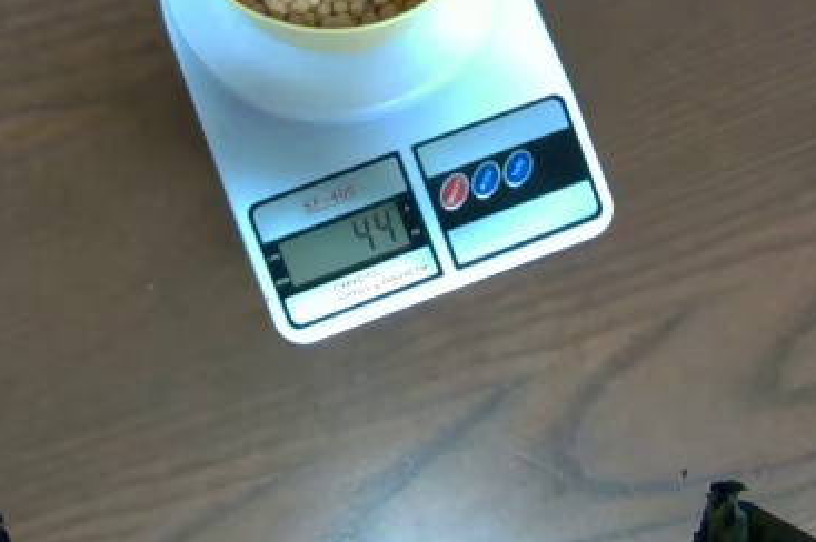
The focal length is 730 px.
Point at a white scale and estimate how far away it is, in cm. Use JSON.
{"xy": [405, 154], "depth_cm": 30.2}
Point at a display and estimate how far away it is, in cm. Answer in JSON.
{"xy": [345, 243], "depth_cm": 30.2}
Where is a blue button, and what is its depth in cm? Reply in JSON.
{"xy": [519, 163], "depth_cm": 30.4}
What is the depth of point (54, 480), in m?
0.311
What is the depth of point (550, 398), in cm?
31.3
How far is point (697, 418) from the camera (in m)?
0.311
